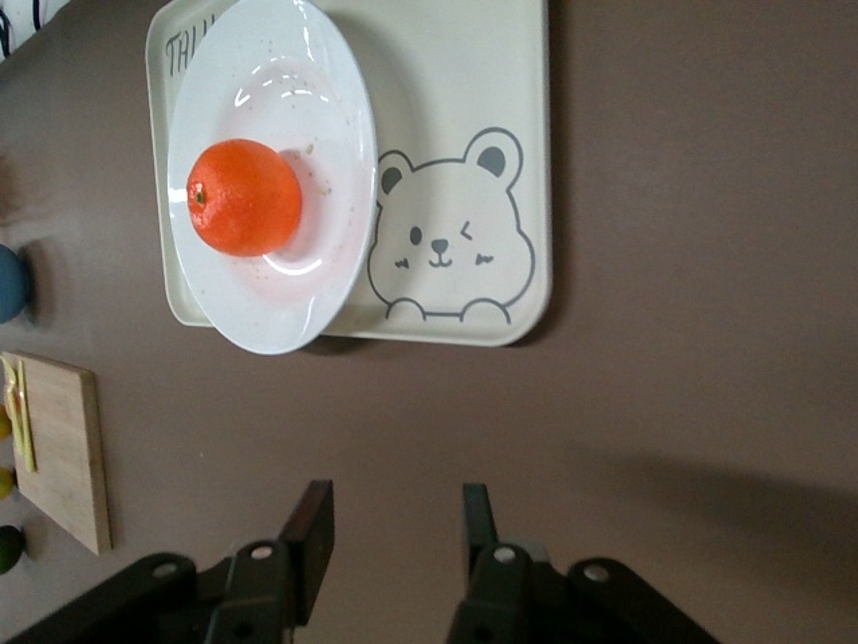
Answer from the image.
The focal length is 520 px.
| the plate near <317, 81> L/R of the gripper | left |
| TCP approach offset of the plate near <317, 81> (centimeters) | 19 |
| Vertical gripper aim correction toward the plate near <317, 81> (wrist cam) | up |
